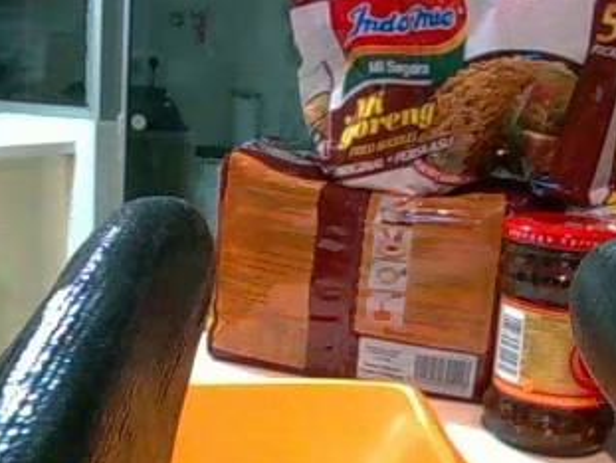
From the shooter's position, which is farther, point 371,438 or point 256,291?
point 256,291

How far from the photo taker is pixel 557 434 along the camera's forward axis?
1.253ft

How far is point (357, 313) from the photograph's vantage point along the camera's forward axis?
455 mm

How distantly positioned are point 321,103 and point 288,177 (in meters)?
0.05

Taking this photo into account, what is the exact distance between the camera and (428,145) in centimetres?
43.2

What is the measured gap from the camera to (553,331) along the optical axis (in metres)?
0.38

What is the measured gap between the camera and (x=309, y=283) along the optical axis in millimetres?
460

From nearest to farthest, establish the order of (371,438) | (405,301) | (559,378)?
1. (371,438)
2. (559,378)
3. (405,301)

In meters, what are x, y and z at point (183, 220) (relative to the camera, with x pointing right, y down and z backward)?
(-0.014, -0.001, -0.094)

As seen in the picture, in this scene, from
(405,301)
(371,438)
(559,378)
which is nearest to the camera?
(371,438)

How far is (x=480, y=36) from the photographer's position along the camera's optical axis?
40.8cm

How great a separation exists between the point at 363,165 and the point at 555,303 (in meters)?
0.13

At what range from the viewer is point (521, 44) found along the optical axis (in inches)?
15.64

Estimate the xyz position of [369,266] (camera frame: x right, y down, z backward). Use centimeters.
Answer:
(3.4, 1.9, -44.6)

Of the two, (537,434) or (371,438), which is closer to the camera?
(371,438)

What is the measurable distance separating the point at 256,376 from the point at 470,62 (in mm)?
214

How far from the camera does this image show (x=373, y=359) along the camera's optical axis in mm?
459

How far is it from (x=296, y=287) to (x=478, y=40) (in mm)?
171

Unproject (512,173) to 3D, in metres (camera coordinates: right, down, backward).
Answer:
(0.111, -0.032, -0.431)

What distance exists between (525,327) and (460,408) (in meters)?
0.08

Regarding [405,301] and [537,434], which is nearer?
[537,434]

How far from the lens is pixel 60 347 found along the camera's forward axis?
2.64 inches

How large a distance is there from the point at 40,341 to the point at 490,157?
1.274ft
